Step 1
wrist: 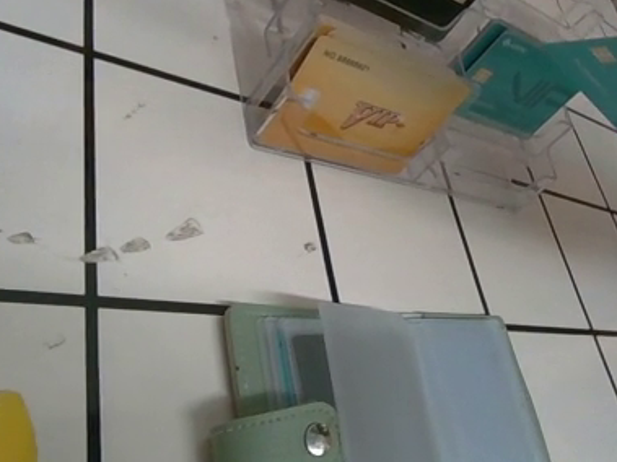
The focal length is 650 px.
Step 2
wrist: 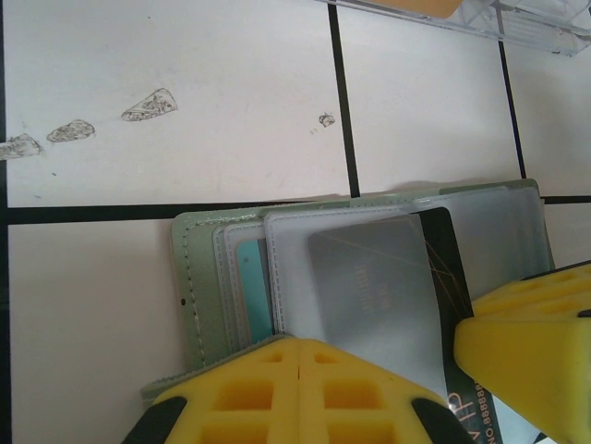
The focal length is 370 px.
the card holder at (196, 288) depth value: 9.7 cm
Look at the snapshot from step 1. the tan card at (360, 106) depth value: 28.6 cm
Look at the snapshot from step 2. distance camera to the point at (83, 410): 8.4 cm
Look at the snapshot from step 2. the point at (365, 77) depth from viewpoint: 13.7 cm
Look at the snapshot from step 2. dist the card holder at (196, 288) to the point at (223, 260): 1.0 cm
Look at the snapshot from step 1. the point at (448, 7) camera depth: 30.2 cm
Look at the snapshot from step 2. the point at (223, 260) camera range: 10.0 cm
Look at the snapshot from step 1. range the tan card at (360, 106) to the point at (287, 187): 5.0 cm
